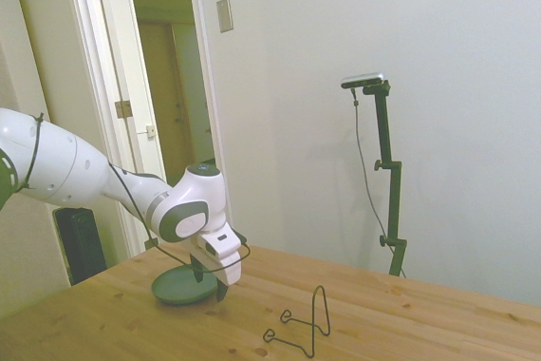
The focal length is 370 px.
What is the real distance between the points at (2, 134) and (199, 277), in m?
0.611
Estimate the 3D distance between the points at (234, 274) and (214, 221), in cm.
12.5
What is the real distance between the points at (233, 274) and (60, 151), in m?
0.445
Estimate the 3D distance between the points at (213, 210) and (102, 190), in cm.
25.3
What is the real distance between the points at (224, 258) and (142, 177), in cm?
24.3
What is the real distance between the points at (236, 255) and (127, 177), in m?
0.280
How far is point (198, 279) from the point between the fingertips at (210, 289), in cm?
4.1
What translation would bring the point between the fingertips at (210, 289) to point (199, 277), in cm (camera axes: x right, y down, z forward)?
-2.8, -2.5, 1.7
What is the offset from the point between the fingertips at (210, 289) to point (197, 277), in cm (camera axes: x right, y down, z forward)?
-3.3, -2.6, 1.2
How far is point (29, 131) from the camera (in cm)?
47.4
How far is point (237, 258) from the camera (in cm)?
80.5
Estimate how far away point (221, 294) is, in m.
0.887
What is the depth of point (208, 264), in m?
0.858
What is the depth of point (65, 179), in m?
0.510
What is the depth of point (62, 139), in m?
0.509
